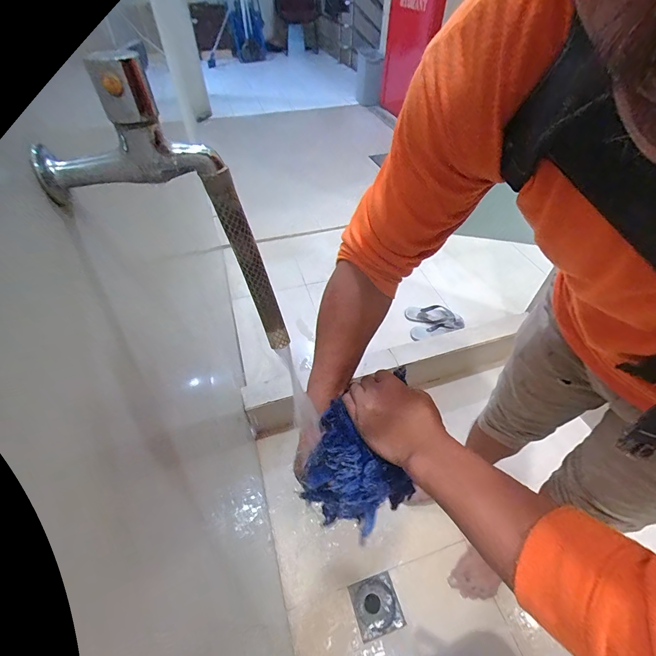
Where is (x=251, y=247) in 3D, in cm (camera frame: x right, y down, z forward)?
(-6.4, -6.7, 27.9)

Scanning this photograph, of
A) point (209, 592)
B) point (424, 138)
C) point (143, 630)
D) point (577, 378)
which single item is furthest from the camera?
point (209, 592)

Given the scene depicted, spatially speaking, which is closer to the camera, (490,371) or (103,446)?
(103,446)

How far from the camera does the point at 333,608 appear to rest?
2.777 ft

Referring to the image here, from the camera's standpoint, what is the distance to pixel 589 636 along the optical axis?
20.1 centimetres

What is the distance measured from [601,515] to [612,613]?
1.834 ft

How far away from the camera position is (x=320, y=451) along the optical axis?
1.313 ft

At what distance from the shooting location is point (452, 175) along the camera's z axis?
278 mm

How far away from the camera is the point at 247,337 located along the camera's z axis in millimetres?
1278

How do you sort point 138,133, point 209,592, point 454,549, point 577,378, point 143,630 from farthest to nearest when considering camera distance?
point 454,549
point 209,592
point 143,630
point 577,378
point 138,133

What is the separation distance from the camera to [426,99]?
25.8cm

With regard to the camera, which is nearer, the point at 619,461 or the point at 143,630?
the point at 619,461

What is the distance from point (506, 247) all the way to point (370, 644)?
151.7 cm

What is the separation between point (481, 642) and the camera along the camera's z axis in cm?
79.6

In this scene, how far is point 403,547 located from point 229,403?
64.5 cm

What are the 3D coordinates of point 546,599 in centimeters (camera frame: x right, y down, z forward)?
(14.6, 18.2, 22.4)

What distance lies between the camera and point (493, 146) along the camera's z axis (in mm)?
244

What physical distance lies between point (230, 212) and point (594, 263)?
278 millimetres

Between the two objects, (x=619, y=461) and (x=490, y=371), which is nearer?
(x=619, y=461)

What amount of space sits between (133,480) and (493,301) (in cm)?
153.8

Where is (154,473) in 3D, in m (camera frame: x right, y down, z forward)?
(-0.451, 0.378, 0.868)

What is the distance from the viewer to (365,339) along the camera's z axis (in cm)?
45.0

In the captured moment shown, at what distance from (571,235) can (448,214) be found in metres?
0.106
